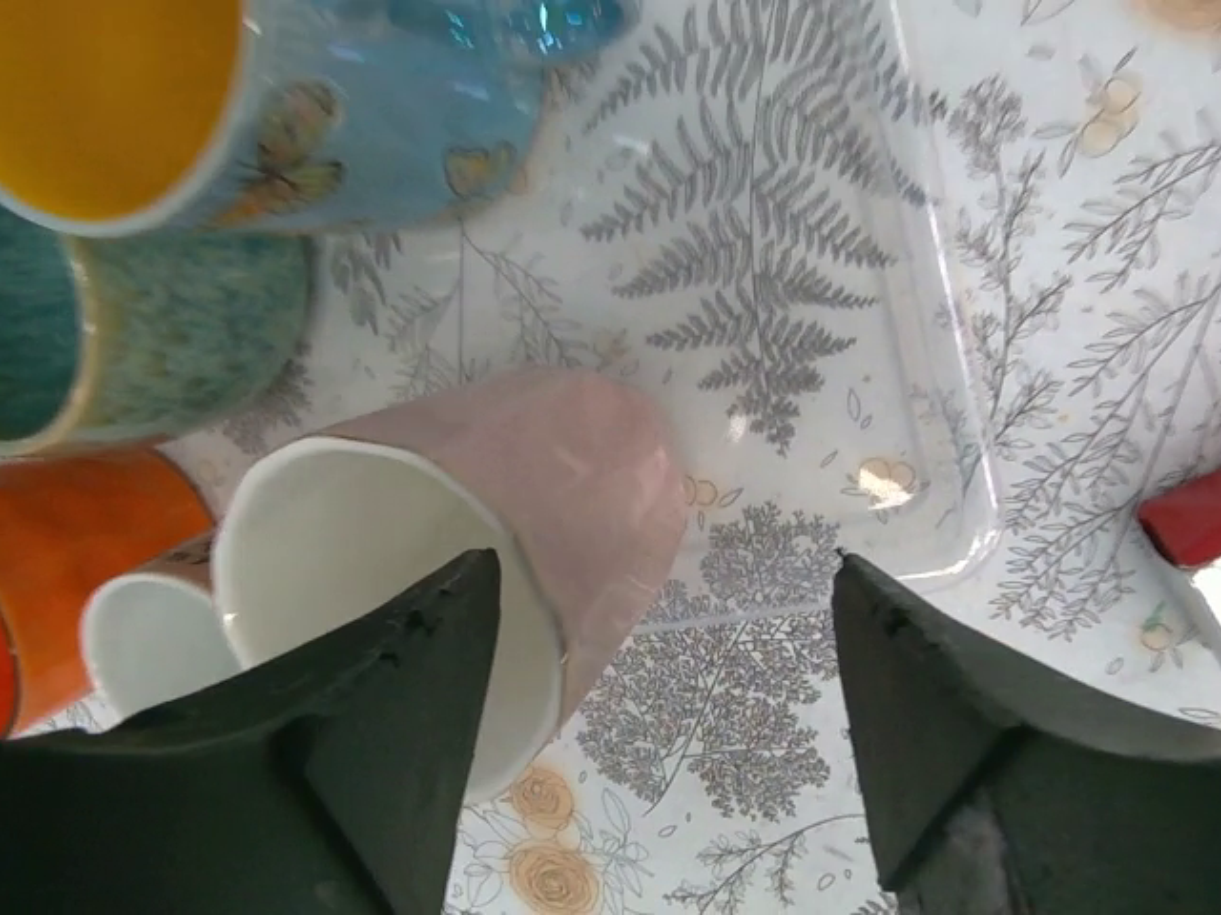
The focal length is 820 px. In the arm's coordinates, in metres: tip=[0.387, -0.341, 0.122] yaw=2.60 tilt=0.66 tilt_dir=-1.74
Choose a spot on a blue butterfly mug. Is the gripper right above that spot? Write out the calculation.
Blue butterfly mug: at (138, 115)
Where the gripper would land: (761, 436)
Error right in the image ≈ -0.130 m
Error up in the image ≈ 0.085 m
Image right, in the arm's axes = (cos(yaw), sin(yaw)) = (cos(2.60), sin(2.60)) = (-0.857, 0.516)
Image up, in the arm's axes = (-sin(yaw), cos(yaw)) = (-0.516, -0.857)
Move = error right × image right + error up × image up = -0.130 × (-0.857, 0.516) + 0.085 × (-0.516, -0.857) = (0.068, -0.140) m
New position = tip + move = (0.387, -0.341) + (0.068, -0.140) = (0.455, -0.481) m
Length of the move = √(0.068² + (-0.140)²) = 0.156 m
Lined up (within 0.02 m)? 0.156 ≥ 0.02, so no
